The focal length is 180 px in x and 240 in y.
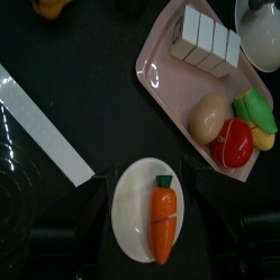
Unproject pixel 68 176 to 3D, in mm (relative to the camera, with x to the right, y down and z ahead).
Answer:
(-81, 30, 198)

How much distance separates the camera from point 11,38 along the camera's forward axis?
20.2 cm

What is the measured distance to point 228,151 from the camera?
0.759ft

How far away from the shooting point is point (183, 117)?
25.3 centimetres

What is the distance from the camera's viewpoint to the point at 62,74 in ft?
0.71

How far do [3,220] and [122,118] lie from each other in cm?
15.6

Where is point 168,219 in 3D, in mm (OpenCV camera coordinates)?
(31, 67, 196)

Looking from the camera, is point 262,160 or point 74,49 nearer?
point 74,49

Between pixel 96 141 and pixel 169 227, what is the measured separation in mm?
116

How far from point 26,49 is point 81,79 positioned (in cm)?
6.6

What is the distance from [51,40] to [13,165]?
0.12 metres

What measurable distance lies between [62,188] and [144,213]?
0.10 metres

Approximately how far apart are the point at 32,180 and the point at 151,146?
0.14 m

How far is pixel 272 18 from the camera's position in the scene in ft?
0.82

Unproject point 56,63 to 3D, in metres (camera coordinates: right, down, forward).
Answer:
(-0.102, -0.071, 0.216)

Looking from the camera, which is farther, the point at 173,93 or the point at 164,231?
the point at 173,93

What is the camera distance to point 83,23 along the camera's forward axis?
0.746ft

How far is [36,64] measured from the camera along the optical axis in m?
0.21

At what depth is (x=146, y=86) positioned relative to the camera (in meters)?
0.24

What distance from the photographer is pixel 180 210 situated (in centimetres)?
23.2

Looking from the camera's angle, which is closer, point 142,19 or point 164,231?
point 164,231
